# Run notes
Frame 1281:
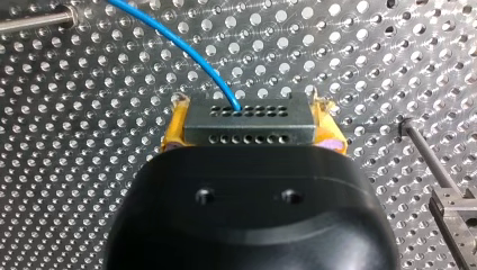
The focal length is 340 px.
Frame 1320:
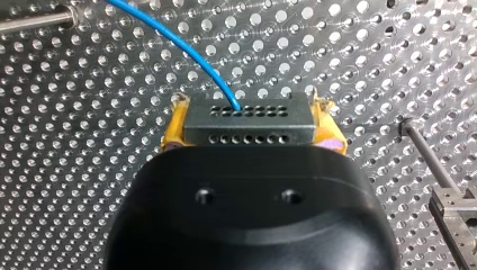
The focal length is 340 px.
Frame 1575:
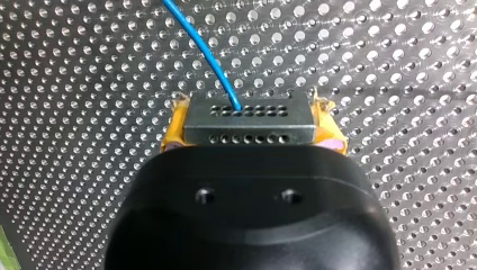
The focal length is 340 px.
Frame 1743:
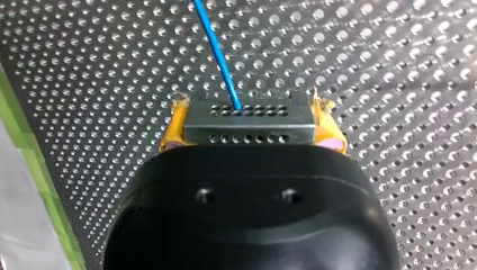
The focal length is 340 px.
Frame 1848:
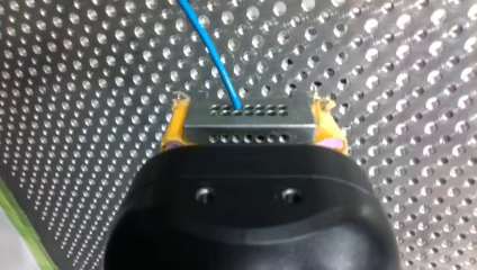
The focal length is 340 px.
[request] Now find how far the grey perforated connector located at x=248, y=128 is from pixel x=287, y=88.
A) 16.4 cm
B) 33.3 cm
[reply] A
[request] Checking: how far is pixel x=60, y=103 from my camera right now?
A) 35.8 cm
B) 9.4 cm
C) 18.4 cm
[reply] A
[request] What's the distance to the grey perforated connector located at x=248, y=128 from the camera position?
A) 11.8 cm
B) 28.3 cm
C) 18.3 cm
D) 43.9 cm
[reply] A
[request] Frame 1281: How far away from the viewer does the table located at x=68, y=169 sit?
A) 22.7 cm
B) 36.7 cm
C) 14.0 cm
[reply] B
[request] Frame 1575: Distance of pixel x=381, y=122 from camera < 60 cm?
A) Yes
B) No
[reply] A
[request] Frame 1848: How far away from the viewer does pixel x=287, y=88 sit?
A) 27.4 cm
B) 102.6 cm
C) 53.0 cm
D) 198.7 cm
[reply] A
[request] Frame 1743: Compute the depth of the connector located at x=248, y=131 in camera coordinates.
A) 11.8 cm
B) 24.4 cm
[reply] A
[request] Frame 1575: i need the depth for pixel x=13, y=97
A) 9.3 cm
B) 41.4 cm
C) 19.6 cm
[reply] B
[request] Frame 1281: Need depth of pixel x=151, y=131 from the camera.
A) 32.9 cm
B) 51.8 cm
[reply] A
